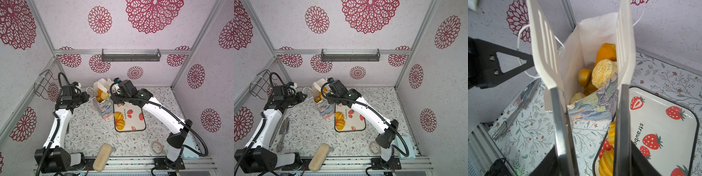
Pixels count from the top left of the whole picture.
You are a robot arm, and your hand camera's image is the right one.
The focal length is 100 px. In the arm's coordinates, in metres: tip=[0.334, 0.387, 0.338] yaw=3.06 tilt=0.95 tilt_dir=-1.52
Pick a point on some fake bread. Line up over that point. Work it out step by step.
Fake bread: pixel (603, 71)
Where the gripper would land: (609, 139)
Error right in the picture ≈ 0.006 m (as if seen from straight overhead; perspective puts the point's pixel left of the landing spot)
Error up in the picture ≈ 0.148 m
Picture right, in the arm's axes = (cos(yaw), sin(yaw)) = (cos(3.06), sin(3.06)) = (-0.997, 0.082)
Picture up, in the arm's axes = (-sin(yaw), cos(yaw)) = (-0.082, -0.997)
Move = error right * picture right + error up * picture up = 0.006 * (-0.997, 0.082) + 0.148 * (-0.082, -0.997) = (-0.018, -0.147) m
New position = tip + move = (0.334, 0.387) + (-0.018, -0.147) = (0.316, 0.240) m
Length of the move = sqrt((-0.018)^2 + (-0.147)^2) = 0.148 m
Lined up to begin with (within 0.02 m)? 0.148 >= 0.02, so no
